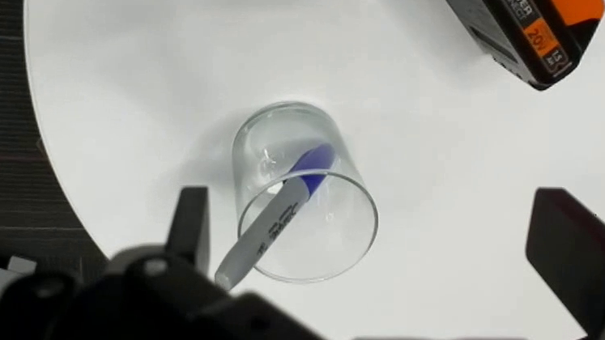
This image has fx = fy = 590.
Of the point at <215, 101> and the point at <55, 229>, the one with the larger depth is the point at <55, 229>.
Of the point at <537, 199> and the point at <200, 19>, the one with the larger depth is the point at <200, 19>.
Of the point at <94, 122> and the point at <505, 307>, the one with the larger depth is the point at <505, 307>.
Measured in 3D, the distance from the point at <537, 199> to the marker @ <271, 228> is 21cm.
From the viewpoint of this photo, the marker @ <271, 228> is 35cm away.
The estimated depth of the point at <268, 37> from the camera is 37cm.
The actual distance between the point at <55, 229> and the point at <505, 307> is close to 99cm.
